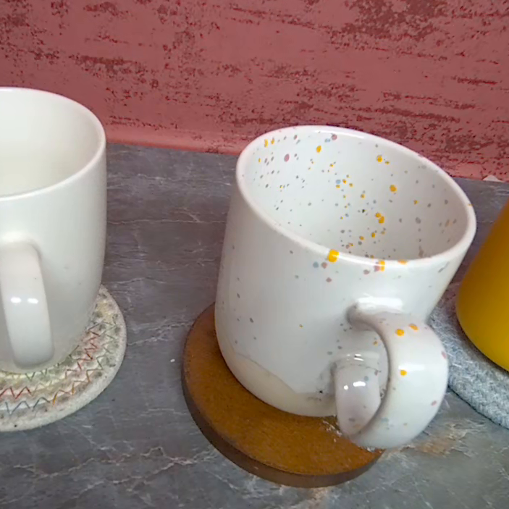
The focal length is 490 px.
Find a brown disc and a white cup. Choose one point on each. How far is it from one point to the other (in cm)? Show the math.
Brown disc: at (288, 447), depth ≈ 21.3 cm
White cup: at (351, 221), depth ≈ 23.7 cm
Offset across the image ≈ 10.2 cm
Depth offset = 23.7 - 21.3 = 2.4 cm
Total distance = √(offset across the image² + depth offset²) = √(10.2² + 2.4²) = 10.5 cm
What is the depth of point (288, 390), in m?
0.202
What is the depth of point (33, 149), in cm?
22.2
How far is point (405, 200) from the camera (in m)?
0.213
